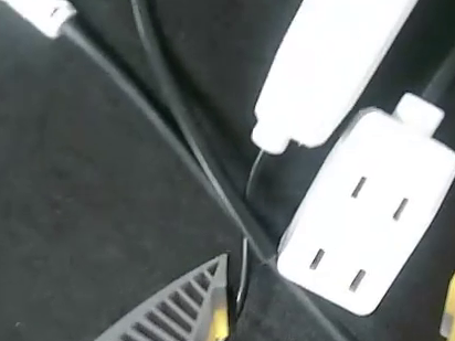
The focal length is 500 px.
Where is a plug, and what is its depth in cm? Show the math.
Location: (377, 192)
Edges: (318, 295), (428, 102)
Apparent size = √((428 − 318)² + (295 − 102)²) = 222 px
True size ≈ 5.7 cm
Depth = focal length × true size / apparent size = 500 × 5.7 / 222 = 12.8 cm
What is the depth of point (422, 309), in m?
0.154
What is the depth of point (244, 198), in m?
0.151
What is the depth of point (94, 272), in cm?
16.2
